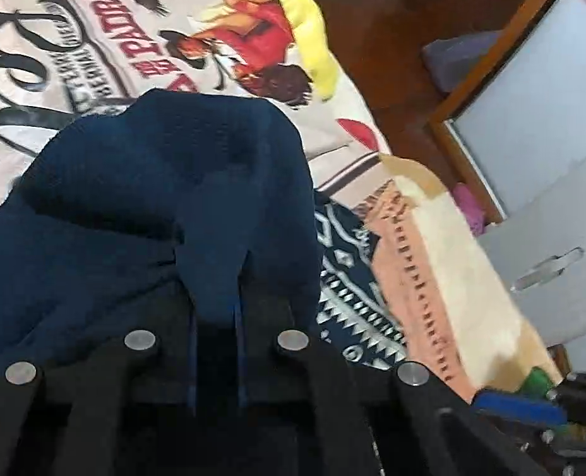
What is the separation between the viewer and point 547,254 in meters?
0.78

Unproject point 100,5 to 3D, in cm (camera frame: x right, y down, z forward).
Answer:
(-16.9, -20.7, 27.0)

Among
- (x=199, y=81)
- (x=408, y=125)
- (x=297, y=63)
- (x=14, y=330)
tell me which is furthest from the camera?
(x=408, y=125)

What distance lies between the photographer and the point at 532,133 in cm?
102.6

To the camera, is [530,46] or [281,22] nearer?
[281,22]

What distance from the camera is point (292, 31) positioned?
1.268 feet

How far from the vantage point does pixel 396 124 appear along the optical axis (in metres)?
1.31

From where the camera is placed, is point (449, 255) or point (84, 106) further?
point (449, 255)

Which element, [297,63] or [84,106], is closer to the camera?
[84,106]

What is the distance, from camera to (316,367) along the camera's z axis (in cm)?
7.7

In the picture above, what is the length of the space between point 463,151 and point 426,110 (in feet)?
0.92

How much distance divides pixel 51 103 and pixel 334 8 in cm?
165.3

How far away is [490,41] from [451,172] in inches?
24.61

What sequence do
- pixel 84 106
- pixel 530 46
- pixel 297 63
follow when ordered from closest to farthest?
pixel 84 106
pixel 297 63
pixel 530 46

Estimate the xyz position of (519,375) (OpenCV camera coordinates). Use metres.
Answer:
(0.211, 0.133, 0.296)

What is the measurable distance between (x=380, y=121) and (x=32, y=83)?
3.991 feet

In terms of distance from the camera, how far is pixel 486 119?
115.4cm

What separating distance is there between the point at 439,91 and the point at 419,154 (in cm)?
45.8

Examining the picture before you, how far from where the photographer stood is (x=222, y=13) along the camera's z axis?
353mm

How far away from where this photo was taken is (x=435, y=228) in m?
0.32

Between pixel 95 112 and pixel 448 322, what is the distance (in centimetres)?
30.5

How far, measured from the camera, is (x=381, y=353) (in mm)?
229

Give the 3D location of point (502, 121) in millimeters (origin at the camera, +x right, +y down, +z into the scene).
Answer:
(708, -339, 1108)
